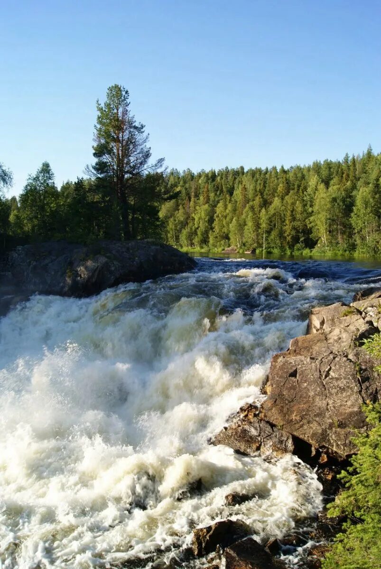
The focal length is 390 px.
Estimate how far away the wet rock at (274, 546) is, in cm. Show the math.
Endpoints: (273, 538), (273, 555)
True span ≈ 30.8 cm
Span in pixels = 555 - 538 = 17 px
Depth = focal length * true span / span in pixels = 390 * 30.8 / 17 = 706.6 cm
